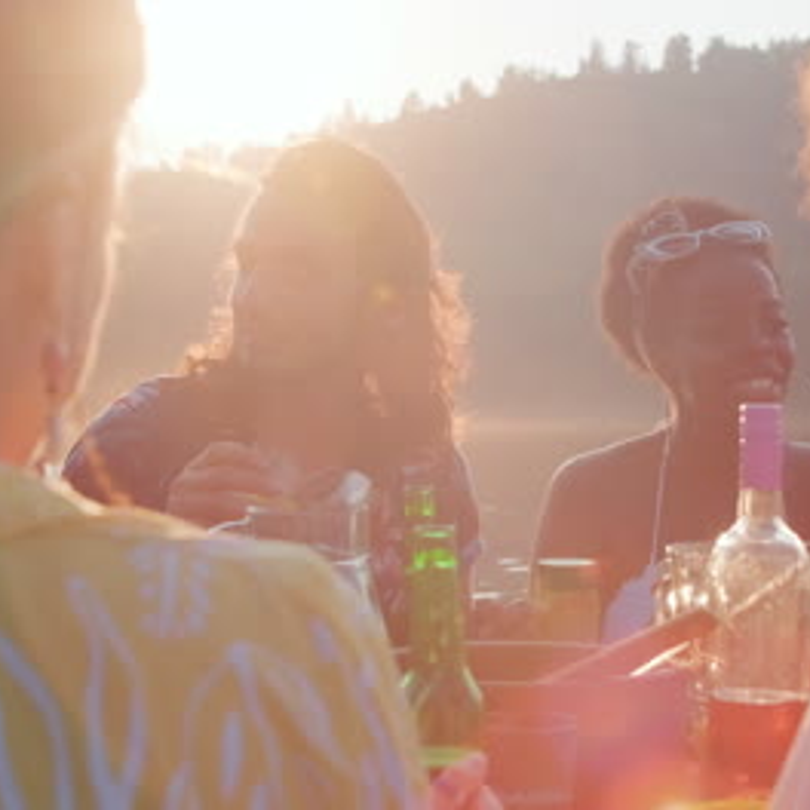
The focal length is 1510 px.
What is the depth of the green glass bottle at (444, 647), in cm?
140.8
